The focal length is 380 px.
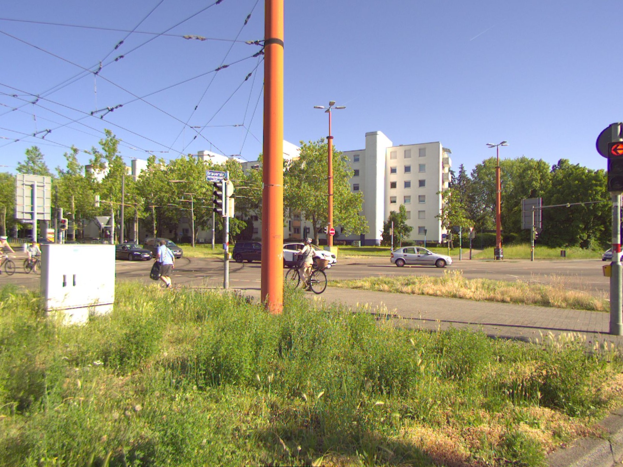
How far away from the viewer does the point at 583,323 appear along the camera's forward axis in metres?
7.36

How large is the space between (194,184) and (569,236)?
57567 millimetres

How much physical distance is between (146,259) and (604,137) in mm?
28943

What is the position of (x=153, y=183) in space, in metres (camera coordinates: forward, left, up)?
(60.08, 25.14, 7.68)

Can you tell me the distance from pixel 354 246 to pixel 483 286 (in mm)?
52245

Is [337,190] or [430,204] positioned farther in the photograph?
[430,204]

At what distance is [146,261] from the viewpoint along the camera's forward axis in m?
27.1

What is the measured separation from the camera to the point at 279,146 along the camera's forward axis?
302 inches

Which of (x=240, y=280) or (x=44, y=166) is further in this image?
(x=44, y=166)

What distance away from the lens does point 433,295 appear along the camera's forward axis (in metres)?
10.8

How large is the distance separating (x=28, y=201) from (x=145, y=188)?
29.9m

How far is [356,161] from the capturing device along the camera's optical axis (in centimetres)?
7709

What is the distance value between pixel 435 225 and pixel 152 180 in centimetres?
4889

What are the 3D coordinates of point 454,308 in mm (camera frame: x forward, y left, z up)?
(8791, -3224, -1623)

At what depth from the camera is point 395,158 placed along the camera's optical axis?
7382 cm

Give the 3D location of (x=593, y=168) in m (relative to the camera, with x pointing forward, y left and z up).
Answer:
(59.04, -41.79, 9.24)

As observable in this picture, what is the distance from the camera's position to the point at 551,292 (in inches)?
401

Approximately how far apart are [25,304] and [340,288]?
8.31 meters

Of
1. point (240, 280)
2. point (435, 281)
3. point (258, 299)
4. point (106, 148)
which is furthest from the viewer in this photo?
point (106, 148)

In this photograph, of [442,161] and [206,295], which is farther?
[442,161]

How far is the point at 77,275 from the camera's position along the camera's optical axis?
662 centimetres

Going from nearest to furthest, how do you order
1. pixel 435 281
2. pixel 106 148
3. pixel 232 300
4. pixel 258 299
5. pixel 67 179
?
pixel 258 299, pixel 232 300, pixel 435 281, pixel 106 148, pixel 67 179

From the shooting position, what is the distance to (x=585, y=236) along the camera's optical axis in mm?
61587
